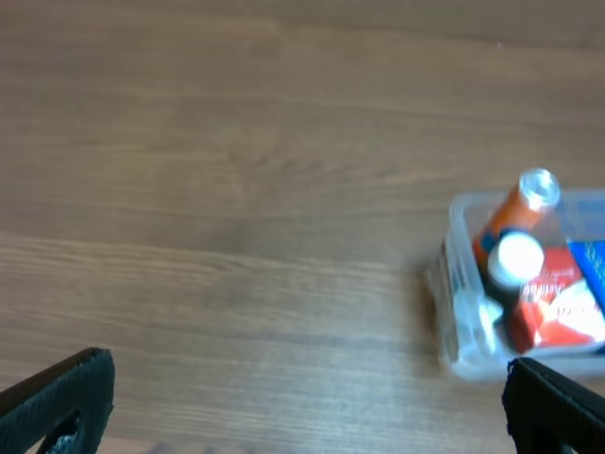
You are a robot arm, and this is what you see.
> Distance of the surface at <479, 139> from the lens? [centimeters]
around 48.1 centimeters
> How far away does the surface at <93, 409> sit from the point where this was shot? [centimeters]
around 8.8 centimeters
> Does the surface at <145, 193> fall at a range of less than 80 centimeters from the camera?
yep
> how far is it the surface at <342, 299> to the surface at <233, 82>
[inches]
around 12.1 inches
